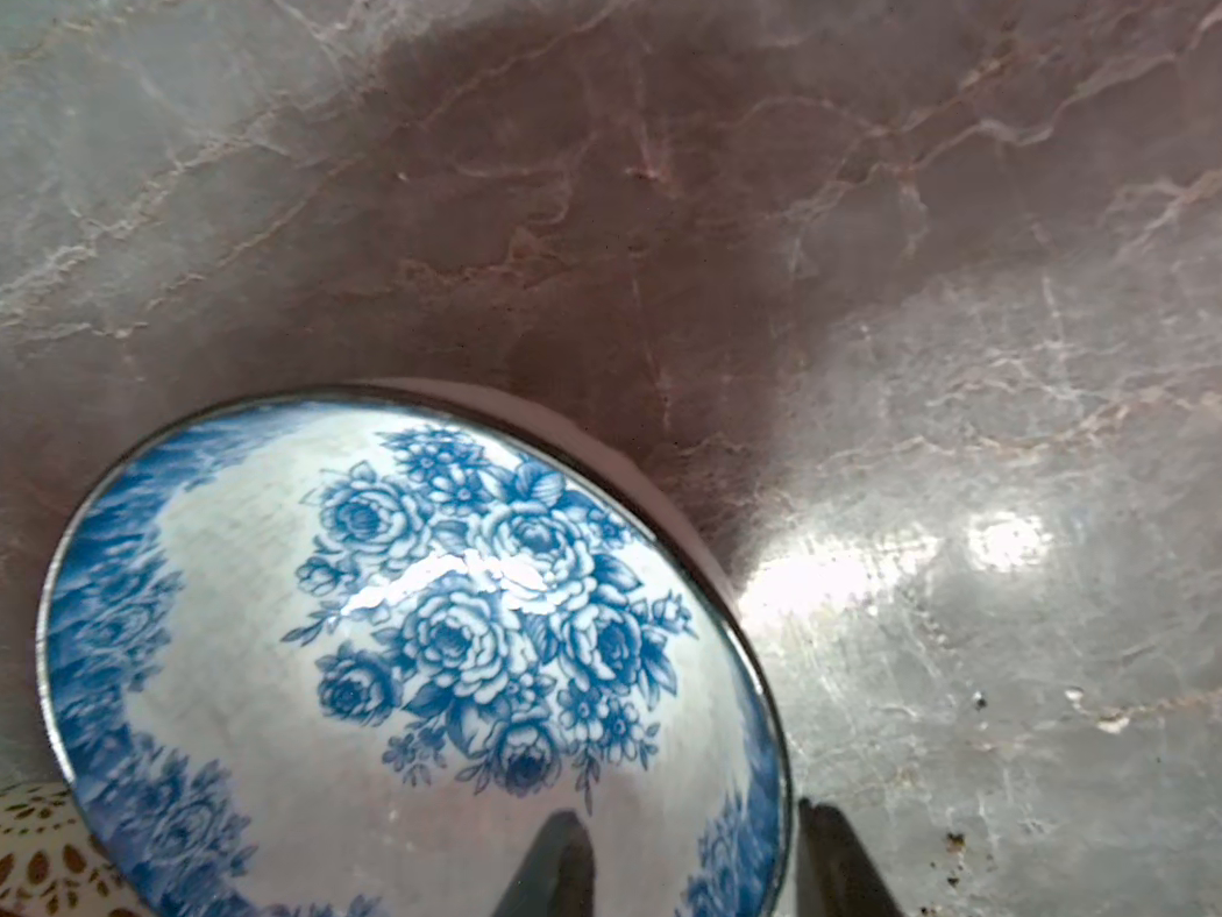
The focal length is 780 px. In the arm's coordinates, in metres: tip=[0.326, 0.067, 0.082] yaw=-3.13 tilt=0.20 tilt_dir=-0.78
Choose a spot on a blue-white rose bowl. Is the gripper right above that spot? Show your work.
Blue-white rose bowl: pixel (412, 670)
Where the gripper would land: (736, 554)
Offset right in the picture ≈ -0.068 m
Offset up in the picture ≈ -0.025 m
Picture right, in the arm's axes = (cos(yaw), sin(yaw)) = (cos(-3.13), sin(-3.13)) = (-1.000, -0.012)
Picture up, in the arm's axes = (-sin(yaw), cos(yaw)) = (0.012, -1.000)
Move = offset right × picture right + offset up × picture up = -0.068 × (-1.000, -0.012) + (-0.025) × (0.012, -1.000) = (0.068, 0.026) m
Goal = tip + move = (0.326, 0.067) + (0.068, 0.026) = (0.394, 0.093) m
Distance to move = √(0.068² + 0.026²) = 0.073 m
Lined up (within 0.02 m)? 0.073 ≥ 0.02, so no
